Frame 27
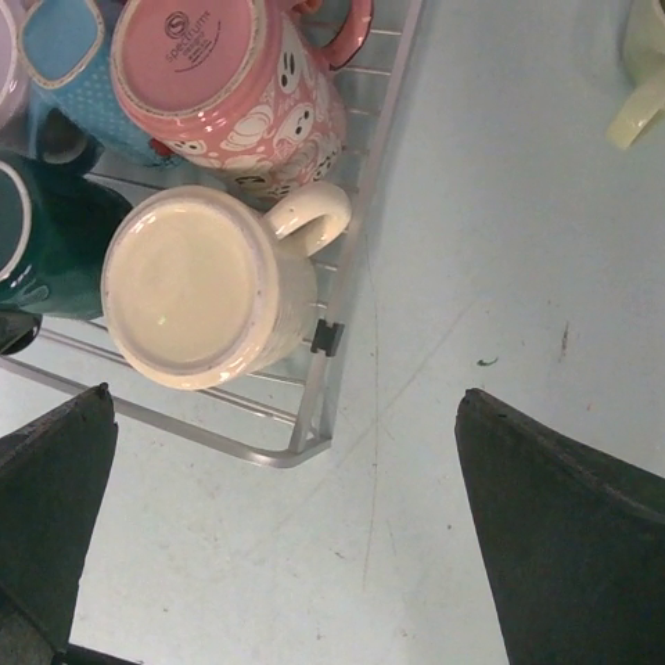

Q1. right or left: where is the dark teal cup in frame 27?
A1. left

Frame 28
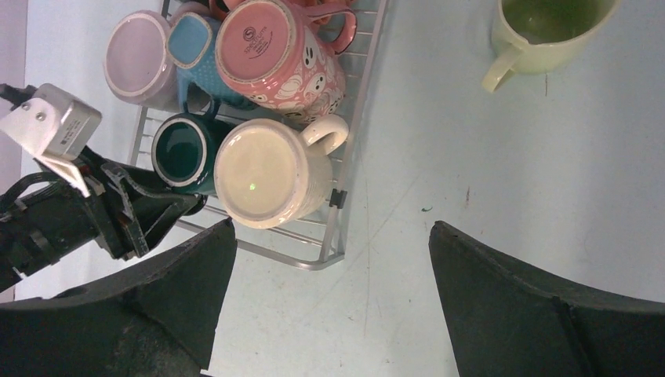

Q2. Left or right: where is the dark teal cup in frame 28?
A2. left

